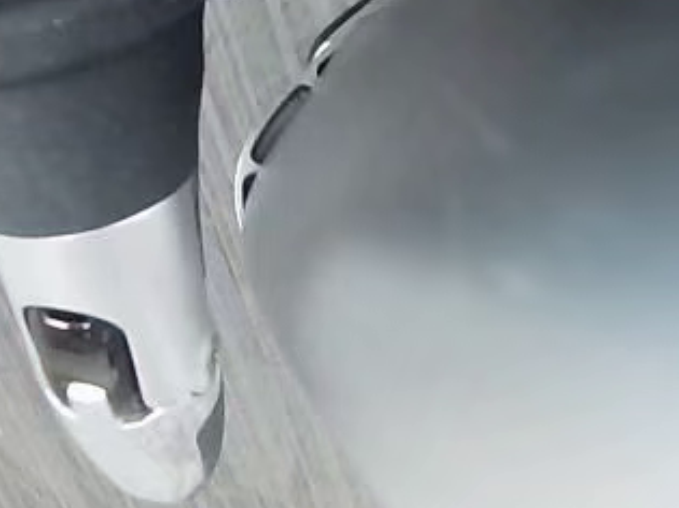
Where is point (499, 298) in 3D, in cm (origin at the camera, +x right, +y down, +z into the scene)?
(2.1, 0.6, 9.6)

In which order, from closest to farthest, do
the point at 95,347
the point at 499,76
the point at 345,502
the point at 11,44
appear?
the point at 11,44, the point at 95,347, the point at 499,76, the point at 345,502

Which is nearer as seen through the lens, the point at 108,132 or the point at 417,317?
the point at 108,132

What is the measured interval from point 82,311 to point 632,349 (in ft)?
0.22

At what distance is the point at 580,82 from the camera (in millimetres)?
97

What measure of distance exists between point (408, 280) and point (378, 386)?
0.057ft

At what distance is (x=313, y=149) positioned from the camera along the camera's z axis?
4.57 inches

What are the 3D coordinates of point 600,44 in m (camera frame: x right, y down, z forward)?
(0.035, -0.029, 0.098)

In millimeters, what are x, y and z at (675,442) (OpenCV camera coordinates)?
(37, 21, 87)

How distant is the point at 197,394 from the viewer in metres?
0.08

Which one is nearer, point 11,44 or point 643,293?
point 11,44

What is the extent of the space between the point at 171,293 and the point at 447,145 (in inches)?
1.98

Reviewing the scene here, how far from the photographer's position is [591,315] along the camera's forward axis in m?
0.09

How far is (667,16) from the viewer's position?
0.10 metres

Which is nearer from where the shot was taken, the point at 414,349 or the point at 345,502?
the point at 414,349

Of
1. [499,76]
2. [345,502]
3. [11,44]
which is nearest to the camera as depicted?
[11,44]

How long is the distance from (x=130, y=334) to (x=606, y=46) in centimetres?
7.5

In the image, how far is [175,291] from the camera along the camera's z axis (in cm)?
7.7

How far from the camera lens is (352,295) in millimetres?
106

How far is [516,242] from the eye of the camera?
0.10 meters

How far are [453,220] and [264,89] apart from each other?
575 mm

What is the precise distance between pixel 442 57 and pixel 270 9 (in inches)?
21.38

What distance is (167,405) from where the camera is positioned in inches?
3.08
